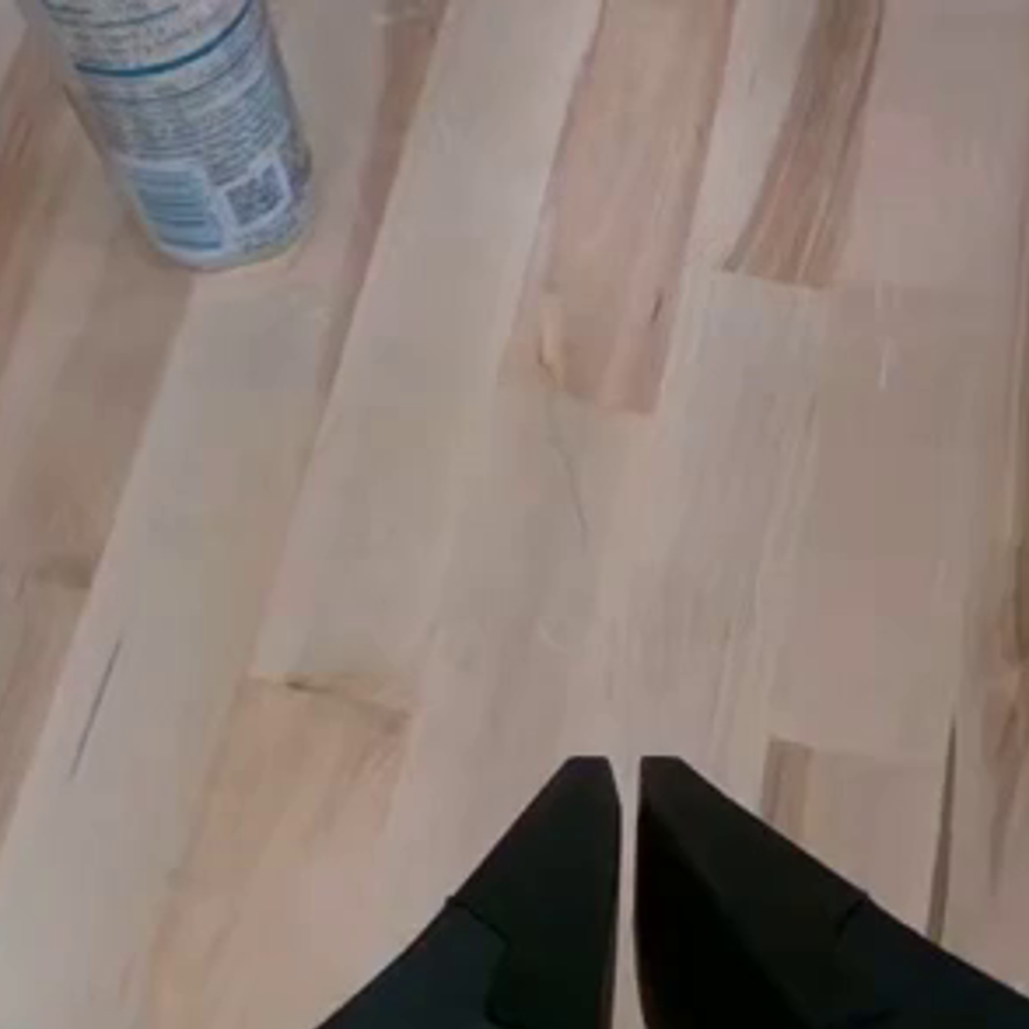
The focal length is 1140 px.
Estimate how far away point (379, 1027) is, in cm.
5.9
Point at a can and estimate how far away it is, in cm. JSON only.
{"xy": [169, 57], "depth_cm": 24.7}
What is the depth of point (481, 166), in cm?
32.9
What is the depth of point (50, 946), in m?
0.268
